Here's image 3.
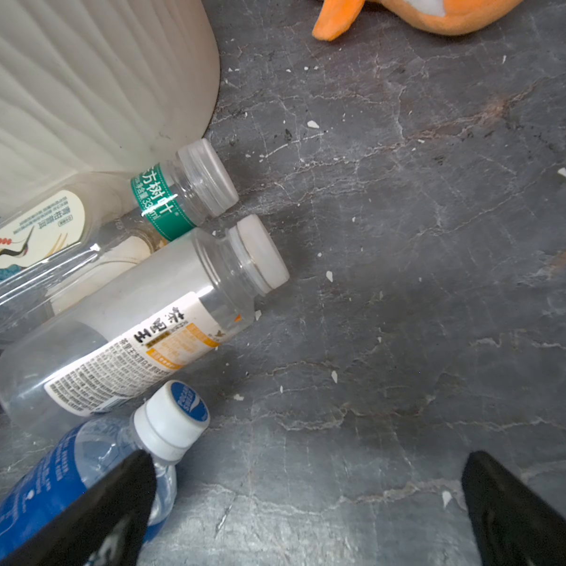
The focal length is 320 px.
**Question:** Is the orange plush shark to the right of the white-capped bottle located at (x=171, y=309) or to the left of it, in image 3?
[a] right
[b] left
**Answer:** a

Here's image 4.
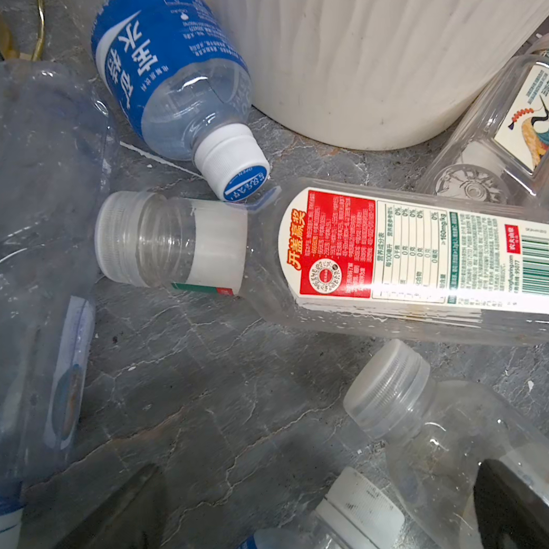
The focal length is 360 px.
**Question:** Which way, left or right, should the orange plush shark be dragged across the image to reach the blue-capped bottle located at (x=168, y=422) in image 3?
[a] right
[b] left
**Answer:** b

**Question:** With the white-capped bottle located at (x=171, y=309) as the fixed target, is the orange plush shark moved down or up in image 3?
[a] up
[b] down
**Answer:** b

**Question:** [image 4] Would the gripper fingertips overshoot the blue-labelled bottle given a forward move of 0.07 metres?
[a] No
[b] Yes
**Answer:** a

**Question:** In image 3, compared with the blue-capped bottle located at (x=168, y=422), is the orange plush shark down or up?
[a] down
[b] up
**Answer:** b

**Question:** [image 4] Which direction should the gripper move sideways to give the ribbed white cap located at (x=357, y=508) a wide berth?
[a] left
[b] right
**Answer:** a

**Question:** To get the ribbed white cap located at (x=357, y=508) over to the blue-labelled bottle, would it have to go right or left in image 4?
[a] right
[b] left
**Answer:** b

